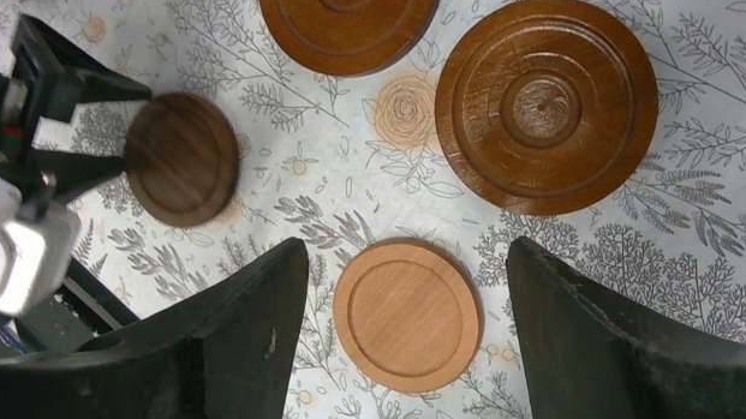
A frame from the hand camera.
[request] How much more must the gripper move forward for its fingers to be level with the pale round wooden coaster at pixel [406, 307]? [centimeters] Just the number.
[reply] 5.6
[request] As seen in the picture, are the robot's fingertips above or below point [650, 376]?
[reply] above
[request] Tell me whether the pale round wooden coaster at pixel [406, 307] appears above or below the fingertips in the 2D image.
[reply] below
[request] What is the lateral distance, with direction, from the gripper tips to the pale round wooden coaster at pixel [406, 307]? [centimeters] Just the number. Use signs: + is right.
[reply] -0.1
